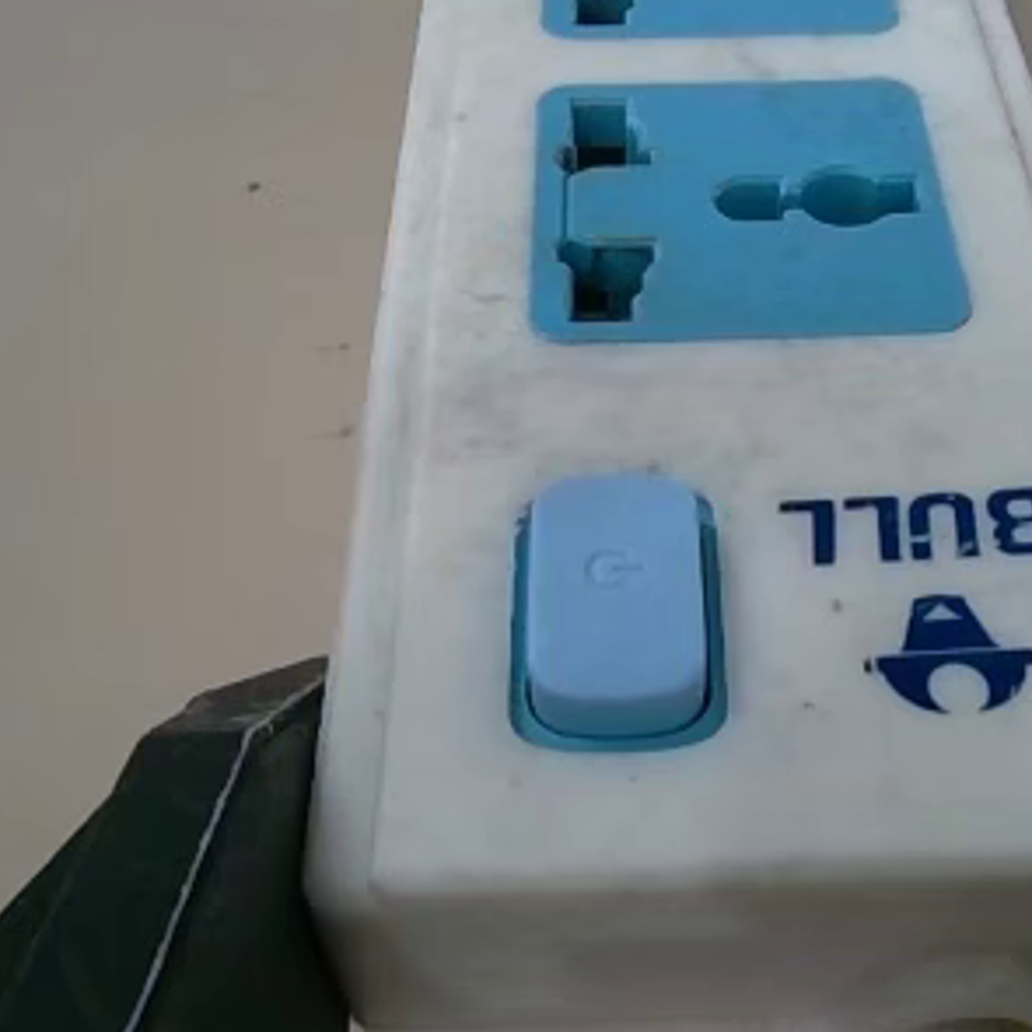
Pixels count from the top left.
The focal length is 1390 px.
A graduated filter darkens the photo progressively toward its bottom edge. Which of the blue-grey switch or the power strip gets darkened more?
the power strip
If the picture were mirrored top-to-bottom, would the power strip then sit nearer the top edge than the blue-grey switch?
yes
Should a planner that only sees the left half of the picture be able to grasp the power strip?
no
